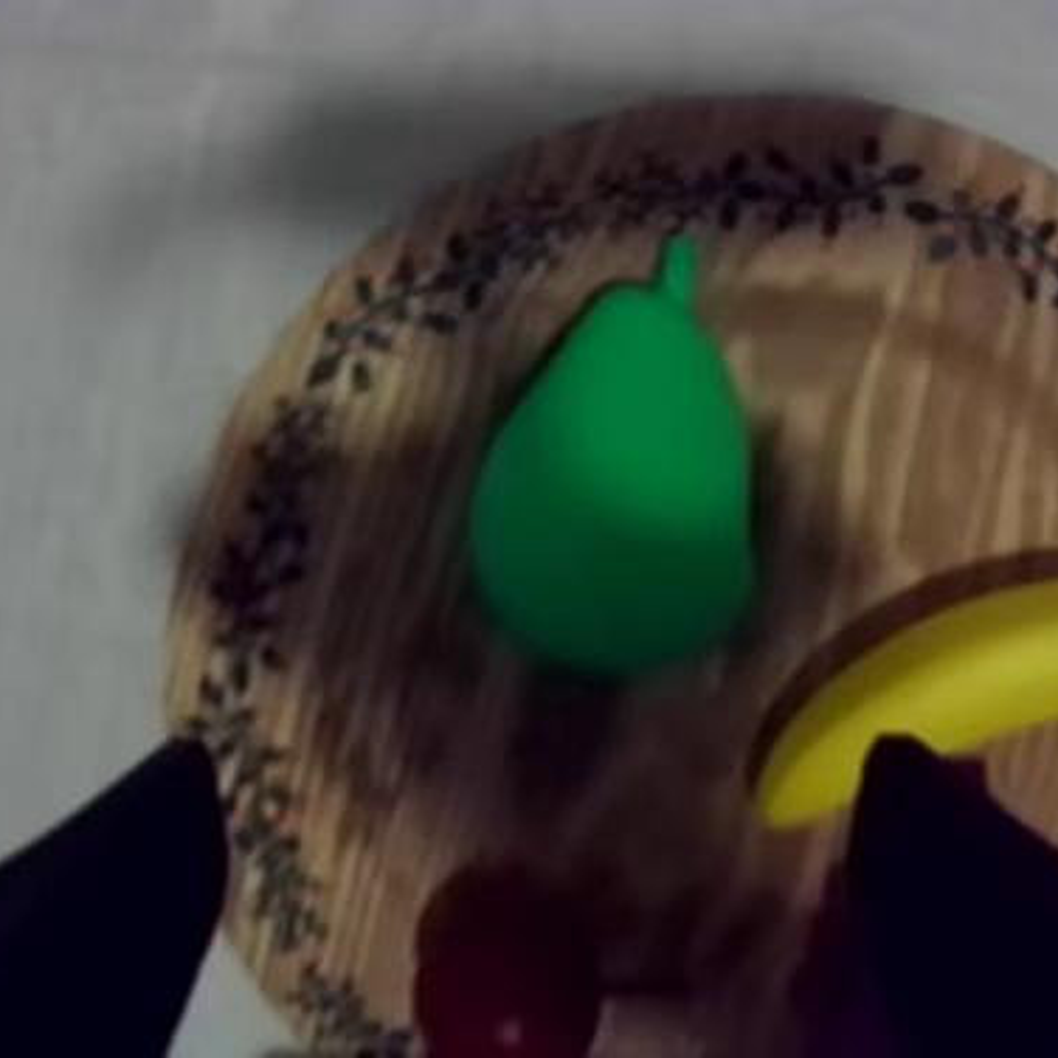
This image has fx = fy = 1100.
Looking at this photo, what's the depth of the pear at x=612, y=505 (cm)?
21.4 centimetres
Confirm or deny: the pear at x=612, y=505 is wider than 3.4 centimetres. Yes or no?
yes
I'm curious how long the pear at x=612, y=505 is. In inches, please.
3.2 inches
